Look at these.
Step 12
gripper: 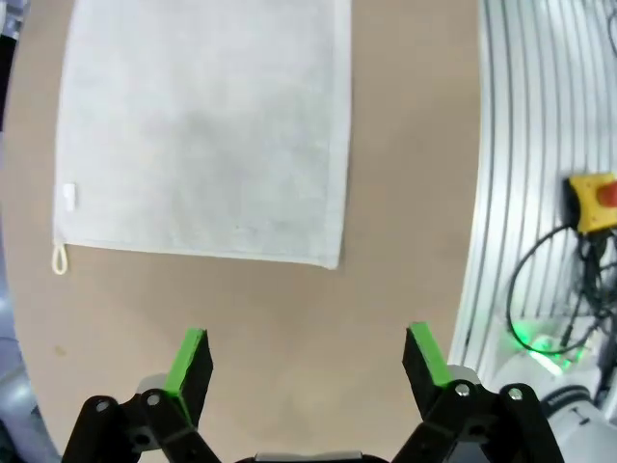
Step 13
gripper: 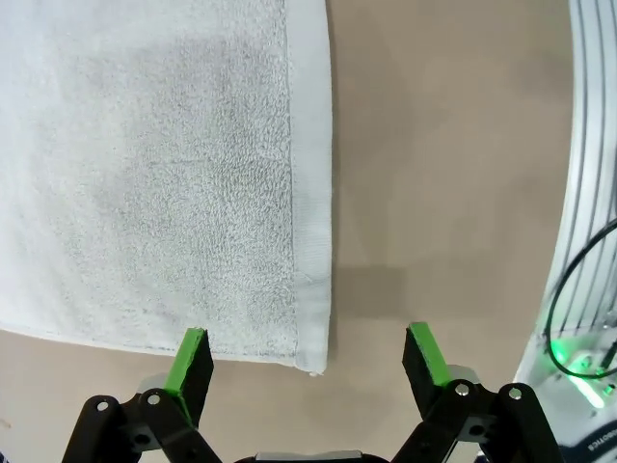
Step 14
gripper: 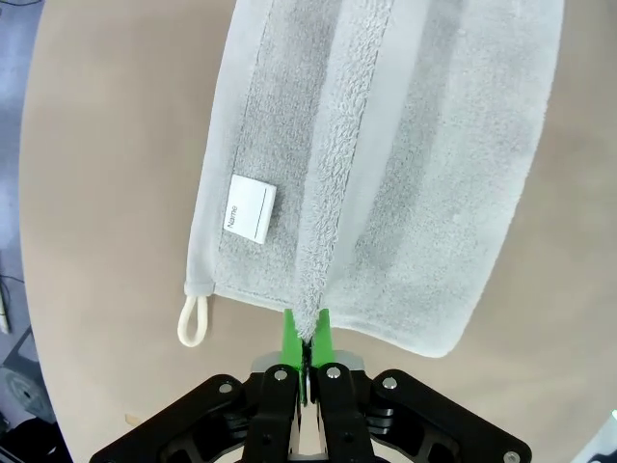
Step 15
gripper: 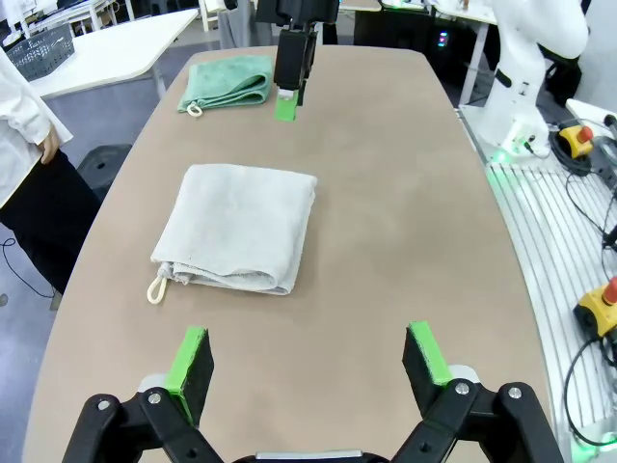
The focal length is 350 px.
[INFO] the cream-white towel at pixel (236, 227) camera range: 0.423 metres.
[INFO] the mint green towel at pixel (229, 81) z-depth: 0.643 metres.
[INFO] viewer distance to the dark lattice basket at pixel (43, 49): 0.856 metres.
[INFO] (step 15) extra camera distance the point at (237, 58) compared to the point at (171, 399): 0.612 metres.
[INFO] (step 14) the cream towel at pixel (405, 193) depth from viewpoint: 0.177 metres.
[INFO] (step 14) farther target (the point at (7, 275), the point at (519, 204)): The point at (7, 275).
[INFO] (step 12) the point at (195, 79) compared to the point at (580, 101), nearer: The point at (195, 79).
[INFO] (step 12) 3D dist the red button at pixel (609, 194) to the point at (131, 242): 0.596 metres.
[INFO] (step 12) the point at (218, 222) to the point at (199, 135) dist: 0.087 metres.
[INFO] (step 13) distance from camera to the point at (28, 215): 0.159 metres.
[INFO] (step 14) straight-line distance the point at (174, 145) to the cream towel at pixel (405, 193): 0.125 metres.
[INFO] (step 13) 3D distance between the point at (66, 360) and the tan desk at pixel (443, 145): 0.271 metres.
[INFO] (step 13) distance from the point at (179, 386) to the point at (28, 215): 0.150 metres.
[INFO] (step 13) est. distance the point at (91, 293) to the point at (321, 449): 0.183 metres.
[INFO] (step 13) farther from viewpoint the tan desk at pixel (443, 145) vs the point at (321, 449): The point at (321, 449).
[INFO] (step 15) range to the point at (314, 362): 0.337 metres.
